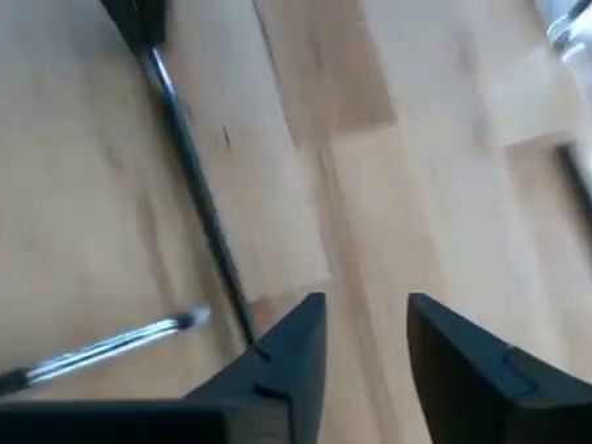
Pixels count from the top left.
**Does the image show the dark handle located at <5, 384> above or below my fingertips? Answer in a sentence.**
In the image, the dark handle located at <5, 384> is below the fingertips.

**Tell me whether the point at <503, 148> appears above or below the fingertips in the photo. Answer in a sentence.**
In the photo, the point at <503, 148> is above the fingertips.

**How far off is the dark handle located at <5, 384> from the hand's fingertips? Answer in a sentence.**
The straight-line distance between the gripper tips and the dark handle located at <5, 384> is 11.4 centimeters.

